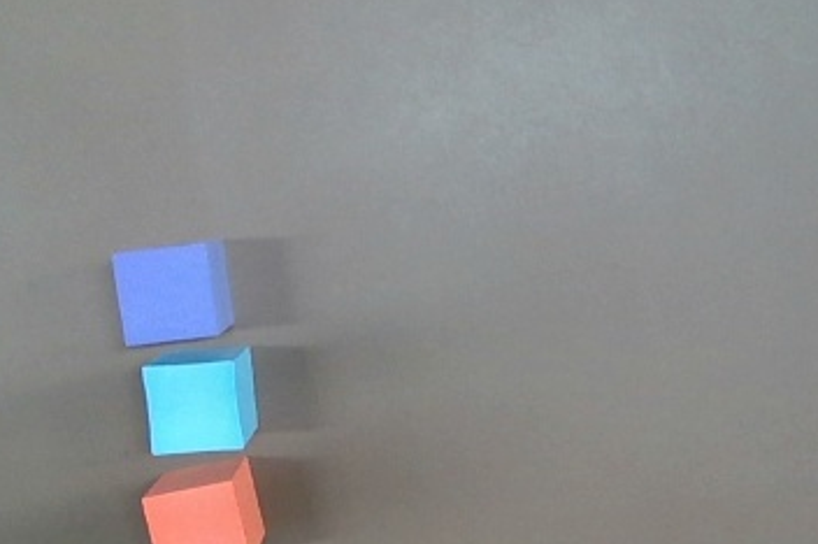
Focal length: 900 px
The way the blue block located at (170, 287) must go, vertically in the frame, to land at the small matte sky-blue cube located at (201, 391) is down.
The orange block located at (205, 524) is the target; the vertical direction the blue block located at (170, 287) needs to travel in the image is down.
With the camera unmoved, the horizontal direction the orange block located at (205, 524) must move in to be centred is right.
